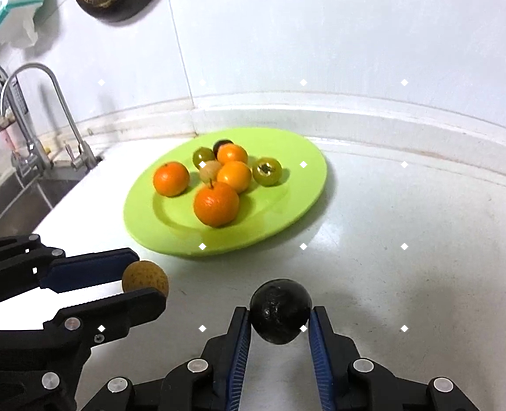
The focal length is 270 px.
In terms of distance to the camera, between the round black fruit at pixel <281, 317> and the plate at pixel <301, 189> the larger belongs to the plate.
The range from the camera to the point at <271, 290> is eleven centimetres.
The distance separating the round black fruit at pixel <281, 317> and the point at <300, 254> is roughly eleven centimetres.
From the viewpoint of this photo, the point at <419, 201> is twenty-three centimetres away.
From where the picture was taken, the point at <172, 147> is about forty-one centimetres away.
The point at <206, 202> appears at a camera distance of twenty-two centimetres.
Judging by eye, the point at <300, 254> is twenty-one centimetres from the camera.
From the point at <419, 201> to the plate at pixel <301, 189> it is twelve centimetres.
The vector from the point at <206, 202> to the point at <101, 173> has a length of twenty-nine centimetres.
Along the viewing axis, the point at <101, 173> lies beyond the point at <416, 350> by twenty-eight centimetres.
